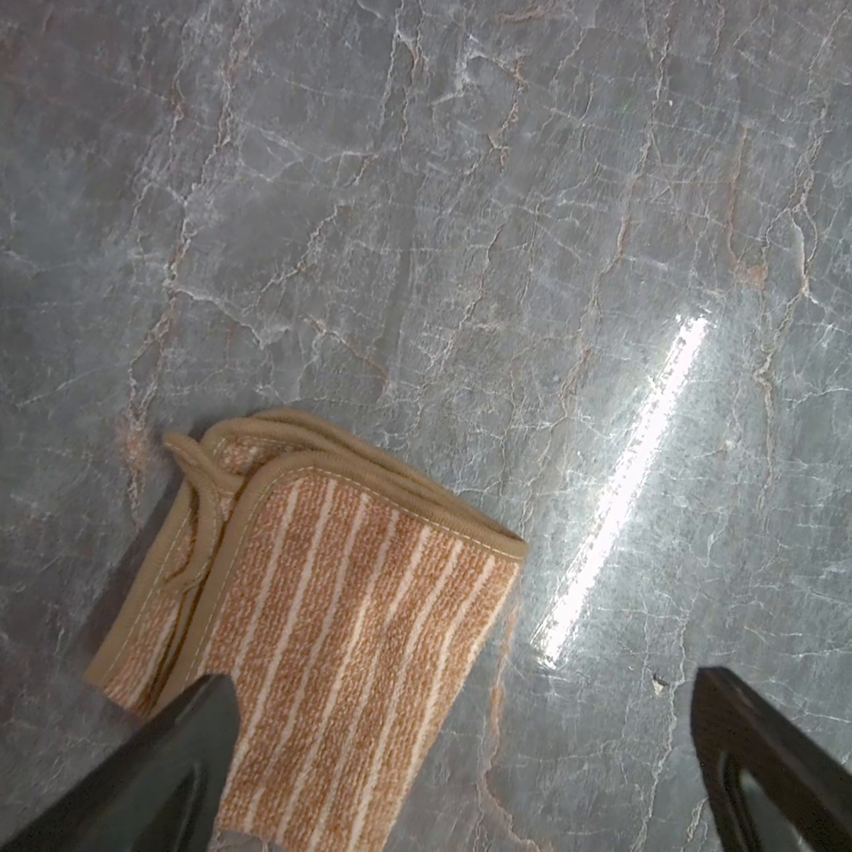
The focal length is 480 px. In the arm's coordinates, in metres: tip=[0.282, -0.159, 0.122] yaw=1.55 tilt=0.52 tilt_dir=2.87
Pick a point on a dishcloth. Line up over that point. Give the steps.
Dishcloth: pixel (349, 627)
Where the gripper would land: (433, 571)
Gap right in the picture: about -0.032 m
Gap up in the picture: about -0.022 m
Picture right, in the arm's axes = (cos(yaw), sin(yaw)) = (cos(1.55), sin(1.55)) = (0.021, 1.000)
Picture up, in the arm's axes = (-sin(yaw), cos(yaw)) = (-1.000, 0.021)
Move = gap right * picture right + gap up * picture up = -0.032 * (0.021, 1.000) + (-0.022) * (-1.000, 0.021) = (0.021, -0.032) m
Goal = tip + move = (0.282, -0.159) + (0.021, -0.032) = (0.303, -0.191) m
Distance to move = sqrt(0.021^2 + (-0.032)^2) = 0.038 m
Lined up before moving (within 0.02 m)? 0.038 >= 0.02, so no
